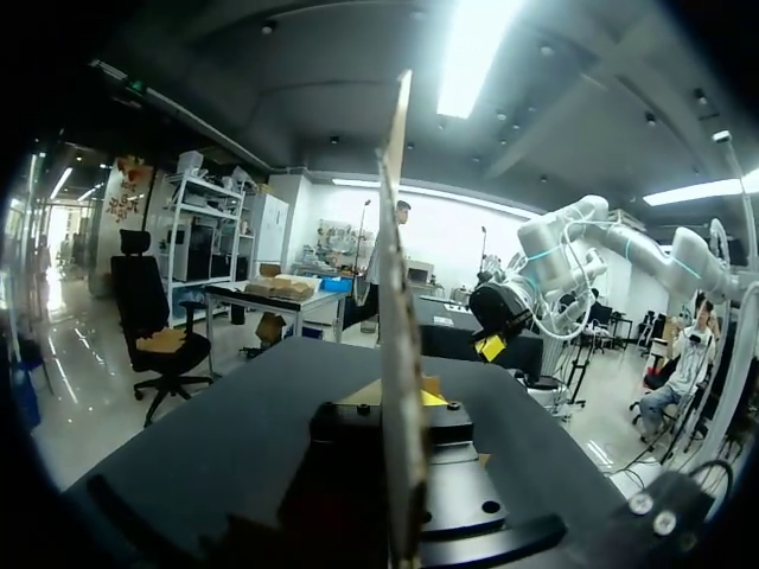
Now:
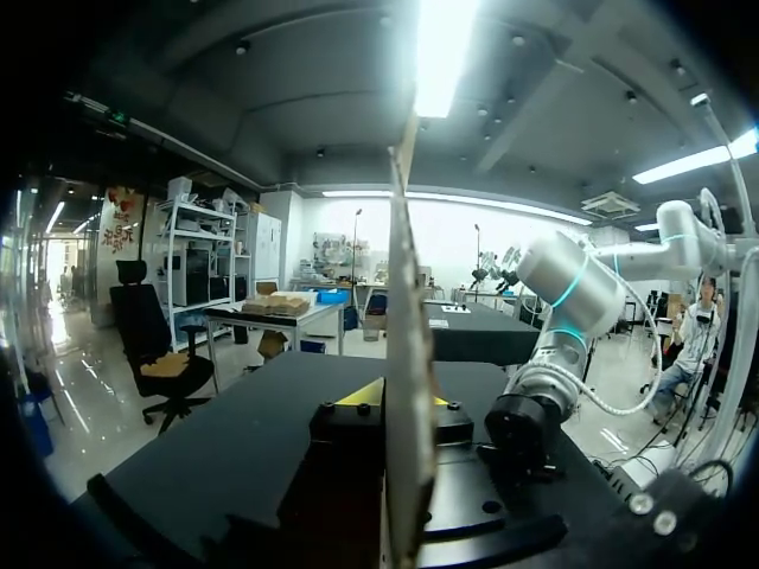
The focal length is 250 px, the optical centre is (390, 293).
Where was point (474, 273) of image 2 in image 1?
[479, 274]
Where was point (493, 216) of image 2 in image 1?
[501, 220]
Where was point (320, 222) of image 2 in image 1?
[327, 209]
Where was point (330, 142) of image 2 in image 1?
[344, 130]
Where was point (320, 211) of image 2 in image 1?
[328, 198]
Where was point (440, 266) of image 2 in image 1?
[443, 264]
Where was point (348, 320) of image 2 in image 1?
[347, 310]
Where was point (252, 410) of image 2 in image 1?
[258, 396]
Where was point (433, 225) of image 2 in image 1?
[440, 223]
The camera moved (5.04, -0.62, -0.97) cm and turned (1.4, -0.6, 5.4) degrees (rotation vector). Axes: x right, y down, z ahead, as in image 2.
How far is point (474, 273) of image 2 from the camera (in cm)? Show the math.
In image 1: (479, 274)
Lens distortion: small
Without the rotation = (479, 274) rotated by (-1.4, 0.6, -5.4) degrees = (480, 272)
Parallax in x = 480 - 474 = 6 px, too small to triangulate
Depth by eye ≈ 211.3 cm
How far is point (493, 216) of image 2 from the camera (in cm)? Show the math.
In image 1: (501, 220)
Lens distortion: too large to triangulate
Depth by eye ≈ 480.0 cm
